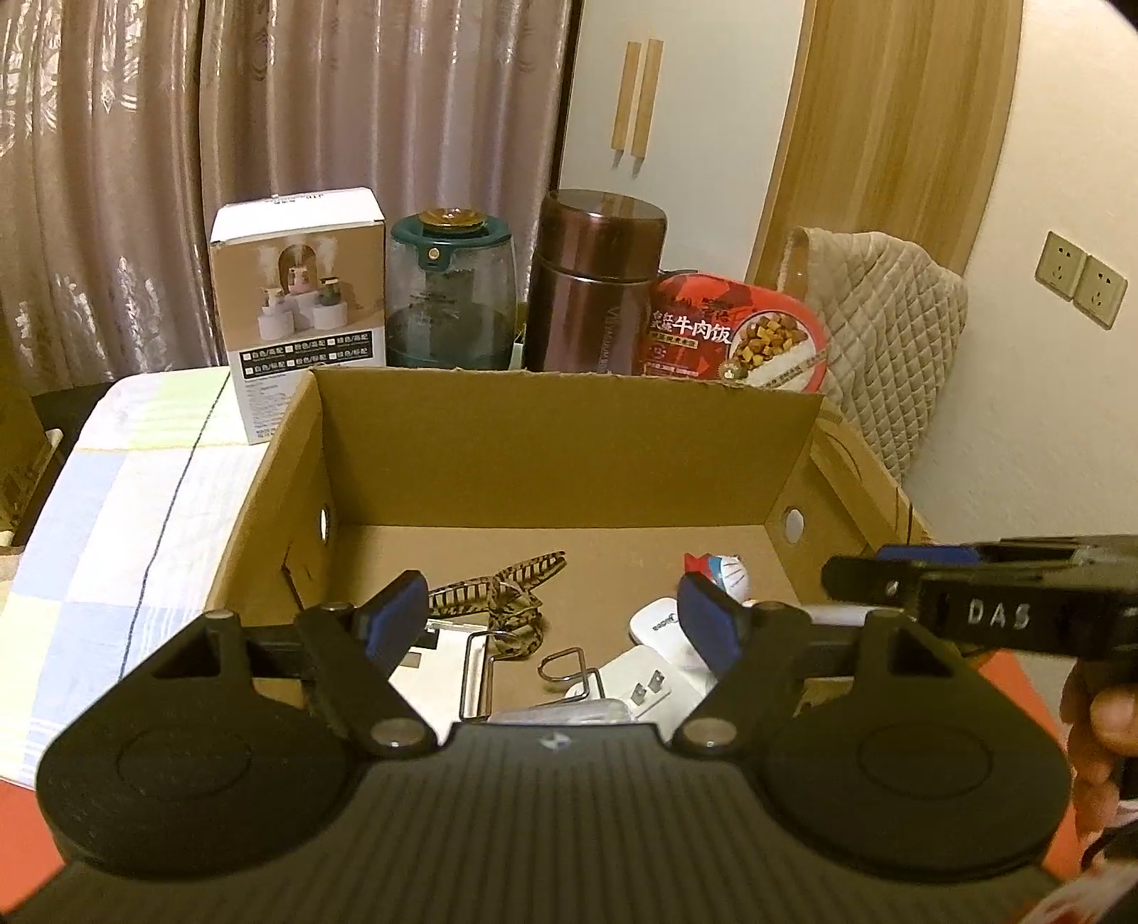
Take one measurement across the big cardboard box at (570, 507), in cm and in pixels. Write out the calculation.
True span ≈ 16.4 cm
Edges: (564, 646), (577, 375)
Apparent span = √((577 − 564)² + (646 − 375)²) = 271 px
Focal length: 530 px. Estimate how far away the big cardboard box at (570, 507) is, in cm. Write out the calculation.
Distance = focal length × true span / apparent span = 530 × 16.4 / 271 = 32.1 cm
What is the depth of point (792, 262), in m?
0.565
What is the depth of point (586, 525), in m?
0.378
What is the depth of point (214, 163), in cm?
86.3
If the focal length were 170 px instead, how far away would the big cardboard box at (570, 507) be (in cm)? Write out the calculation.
Distance = focal length × true span / apparent span = 170 × 16.4 / 271 = 10.3 cm
